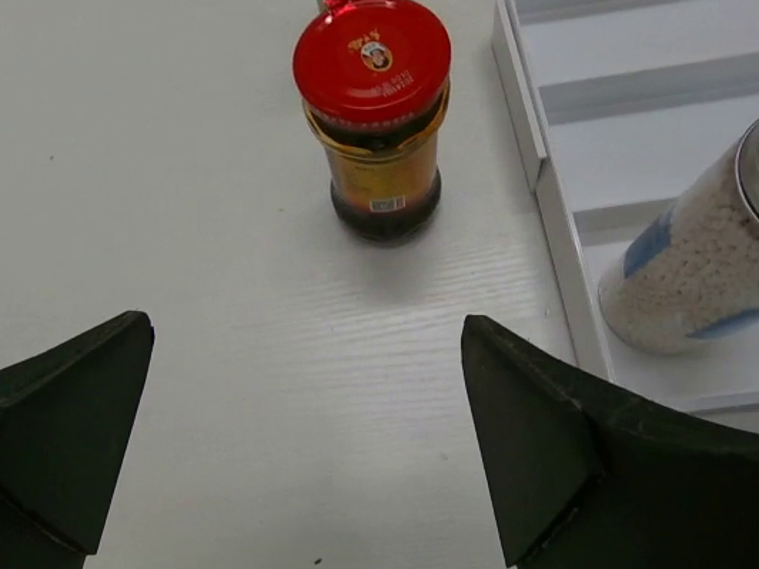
<question>By how much should the gripper move forward to bring its tips level with the shaker seen at (706,273) in cm?</question>
<answer>4.6 centimeters</answer>
<question>How much distance separates the camera from the red-lidded jar seen at (373,57) in cm?</question>
<answer>22.7 centimeters</answer>
<question>Measure the sideways offset of the shaker seen at (706,273) from the jaws. Give it in cm.</question>
<answer>Right by 14.6 centimeters</answer>
<question>from the fingertips, is the tray seen at (639,59) under 20 centimeters away</question>
<answer>Nope</answer>
<question>Is the red-lidded jar seen at (373,57) right of the gripper or left of it?</question>
<answer>Right</answer>
